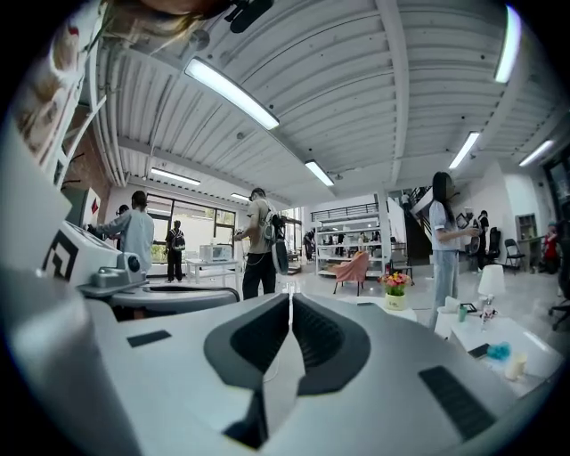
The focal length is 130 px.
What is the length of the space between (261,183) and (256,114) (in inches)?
106.98

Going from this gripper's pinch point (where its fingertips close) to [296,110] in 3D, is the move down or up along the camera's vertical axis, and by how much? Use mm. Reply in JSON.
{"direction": "up", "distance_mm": 1761}

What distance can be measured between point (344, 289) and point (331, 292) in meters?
0.40

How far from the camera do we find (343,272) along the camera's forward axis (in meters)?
2.58

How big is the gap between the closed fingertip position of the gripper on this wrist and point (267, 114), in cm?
188.0

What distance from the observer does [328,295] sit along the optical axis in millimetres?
2599

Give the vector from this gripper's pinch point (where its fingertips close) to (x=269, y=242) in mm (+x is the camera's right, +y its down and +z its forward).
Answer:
(-239, 126, 1443)

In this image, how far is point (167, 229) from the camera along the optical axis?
368.2cm

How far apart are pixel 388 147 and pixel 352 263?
250.3 cm

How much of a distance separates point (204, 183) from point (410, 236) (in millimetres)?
8347

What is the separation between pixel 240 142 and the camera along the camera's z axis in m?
2.21

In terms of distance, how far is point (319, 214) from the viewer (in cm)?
668.9

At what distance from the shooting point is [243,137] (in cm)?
210.3

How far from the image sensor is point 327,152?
256.9 centimetres

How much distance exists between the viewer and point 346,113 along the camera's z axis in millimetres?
1594

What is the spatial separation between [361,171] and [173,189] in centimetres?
583.2

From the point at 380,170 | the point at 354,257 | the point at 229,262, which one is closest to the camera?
the point at 229,262

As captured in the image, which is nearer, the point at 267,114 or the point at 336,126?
the point at 267,114

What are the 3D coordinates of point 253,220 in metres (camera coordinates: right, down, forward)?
(-0.425, -0.079, 1.508)

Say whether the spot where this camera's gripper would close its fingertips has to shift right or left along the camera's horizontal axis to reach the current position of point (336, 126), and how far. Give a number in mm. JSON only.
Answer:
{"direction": "right", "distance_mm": 765}

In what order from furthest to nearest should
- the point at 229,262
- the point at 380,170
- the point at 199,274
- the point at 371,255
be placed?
the point at 371,255
the point at 380,170
the point at 229,262
the point at 199,274

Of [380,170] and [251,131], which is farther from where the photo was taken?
[380,170]

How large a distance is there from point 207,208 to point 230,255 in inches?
143.37

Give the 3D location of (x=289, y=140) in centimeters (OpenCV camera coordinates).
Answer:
(-1.3, -160.4, 222.9)

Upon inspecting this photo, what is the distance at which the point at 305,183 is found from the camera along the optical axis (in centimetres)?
388.4

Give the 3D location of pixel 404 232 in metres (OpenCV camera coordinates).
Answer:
(4.919, 0.239, 4.796)

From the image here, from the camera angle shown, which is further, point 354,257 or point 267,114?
point 354,257
